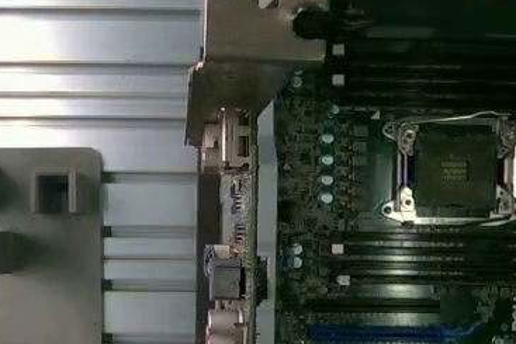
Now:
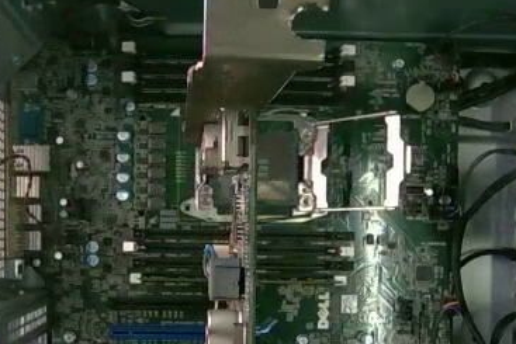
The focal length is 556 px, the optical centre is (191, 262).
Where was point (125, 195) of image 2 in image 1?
[330, 198]
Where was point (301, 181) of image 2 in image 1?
[499, 184]
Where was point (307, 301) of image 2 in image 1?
[501, 302]
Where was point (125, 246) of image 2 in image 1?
[334, 248]
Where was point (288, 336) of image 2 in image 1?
[484, 337]
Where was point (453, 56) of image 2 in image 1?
out of view
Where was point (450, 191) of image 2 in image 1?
out of view
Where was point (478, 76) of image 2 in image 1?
out of view
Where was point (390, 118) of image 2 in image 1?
out of view
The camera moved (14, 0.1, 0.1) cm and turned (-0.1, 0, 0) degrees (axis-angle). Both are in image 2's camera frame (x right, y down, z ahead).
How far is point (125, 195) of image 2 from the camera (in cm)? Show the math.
Same point in image 1: (330, 198)
Lens distortion: small
Corrected for the turn = (330, 198) rotated by (0.1, 0, 0) degrees = (330, 197)
Shift in x = 330 − 125 = 205 px
Pixels from centre = 330 − 191 = 139 px
Depth = (focal length × move right − pixels from centre × move ahead) / shift = (556 × 14 − 139 × 0.1) / 205 = (7784 − 13.9) / 205 = 7770.1 / 205 = 37.9 cm
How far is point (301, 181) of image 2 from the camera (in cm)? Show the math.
Same point in image 1: (499, 184)
Lens distortion: small
Corrected for the turn = (499, 184) rotated by (0.1, 0, 0) degrees = (499, 183)
Shift in x = 499 − 301 = 198 px
Pixels from centre = 499 − 191 = 308 px
Depth = (focal length × move right − pixels from centre × move ahead) / shift = (556 × 14 − 308 × 0.1) / 198 = (7784 − 30.8) / 198 = 7753.2 / 198 = 39.2 cm
